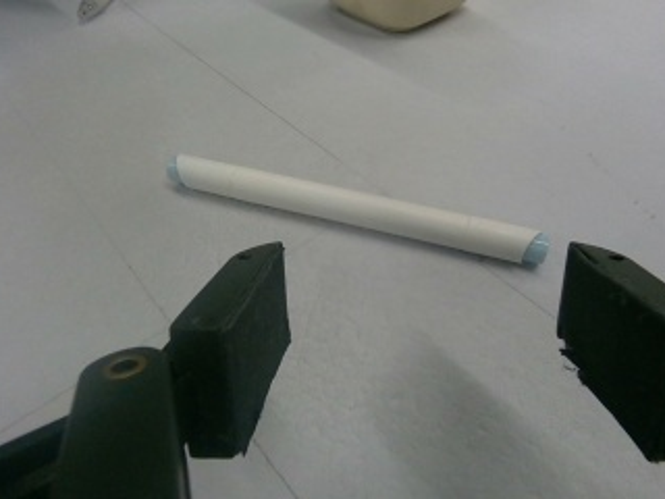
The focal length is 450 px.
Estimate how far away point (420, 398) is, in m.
0.13
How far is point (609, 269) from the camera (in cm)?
8.6
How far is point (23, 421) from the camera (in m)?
0.12
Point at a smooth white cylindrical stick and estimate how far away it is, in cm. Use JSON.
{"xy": [474, 233], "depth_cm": 15.8}
